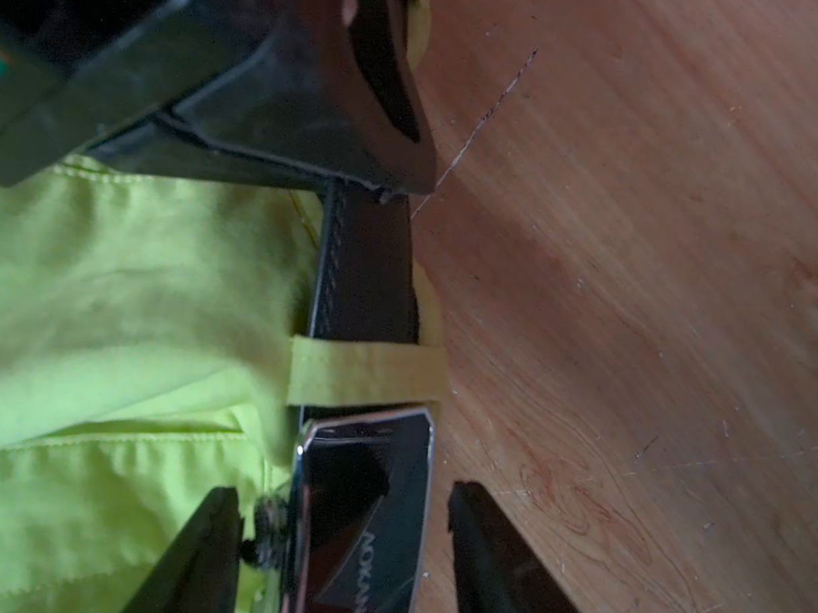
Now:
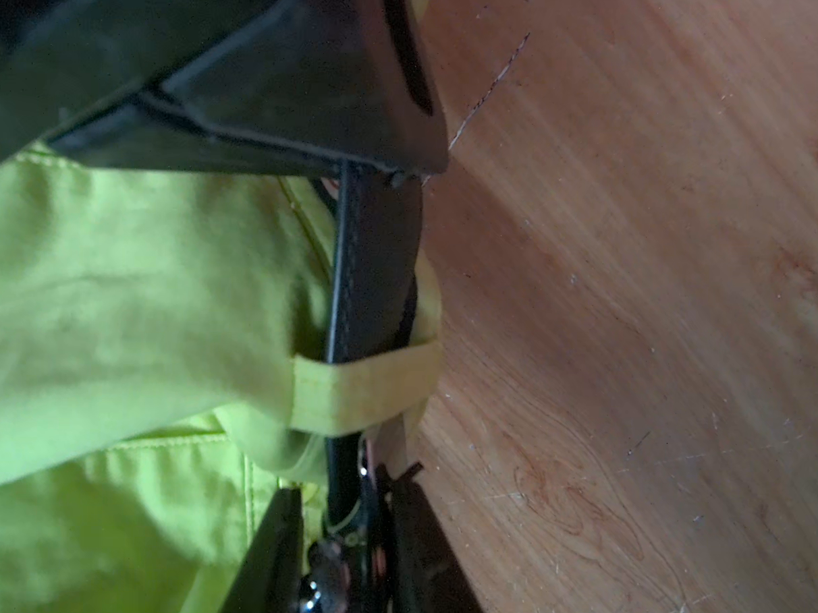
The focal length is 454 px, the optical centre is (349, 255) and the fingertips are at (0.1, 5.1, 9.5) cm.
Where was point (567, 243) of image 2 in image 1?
[574, 249]
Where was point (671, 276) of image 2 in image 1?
[679, 283]
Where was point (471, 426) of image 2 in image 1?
[477, 422]
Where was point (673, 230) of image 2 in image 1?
[682, 238]
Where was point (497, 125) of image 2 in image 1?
[505, 135]
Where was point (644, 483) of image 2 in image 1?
[652, 487]
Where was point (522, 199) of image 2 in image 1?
[529, 205]
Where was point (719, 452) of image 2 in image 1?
[730, 459]
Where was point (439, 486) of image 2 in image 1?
[445, 480]
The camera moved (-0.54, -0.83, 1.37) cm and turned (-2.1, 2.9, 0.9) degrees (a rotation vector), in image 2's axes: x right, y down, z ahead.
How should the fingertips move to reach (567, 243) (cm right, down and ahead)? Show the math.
Match in image 1: (574, 249)
Lens distortion: small
Corrected for the turn = (574, 249) rotated by (2.1, -2.9, -0.9) degrees = (546, 229)
Parallax in x = 546 - 567 = -21 px
Pixels from centre = 546 - 349 = 197 px
Depth = (focal length * move right - pixels from centre * move ahead) / parallax = (454 * (-0.54) - 197 * 1.37) / (-21) = (-245.16 - 269.89) / (-21) = -515.05 / (-21) = 24.5 cm
Right of the camera = (x - centre x) * depth / focal length = (567 - 349) * 24.5 / 454 = 11.8 cm
Down from the camera = (y - centre y) * depth / focal length = (243 - 255) * 24.5 / 454 = -0.6 cm
Offset = (right, down, depth) - fingertips = (11.8, -0.6, 24.5) - (0.1, 5.1, 9.5) = (11.7, -5.7, 15.0) cm
Between the fingers? no
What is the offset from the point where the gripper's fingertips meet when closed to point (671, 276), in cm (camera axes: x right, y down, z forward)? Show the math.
Match in image 1: (679, 283)
Lens distortion: small
Corrected for the turn = (679, 283) rotated by (2.1, -2.9, -0.9) degrees = (645, 261)
Parallax in x = 645 - 671 = -26 px
Pixels from centre = 645 - 349 = 296 px
Depth = (focal length * move right - pixels from centre * move ahead) / parallax = (454 * (-0.54) - 296 * 1.37) / (-26) = (-245.16 - 405.52) / (-26) = -650.68 / (-26) = 25.0 cm
Right of the camera ~ 17.8 cm
Down from the camera ~ 1.0 cm
Offset = (right, down, depth) - fingertips = (17.8, 1.0, 25.0) - (0.1, 5.1, 9.5) = (17.7, -4.1, 15.5) cm
Between the fingers? no
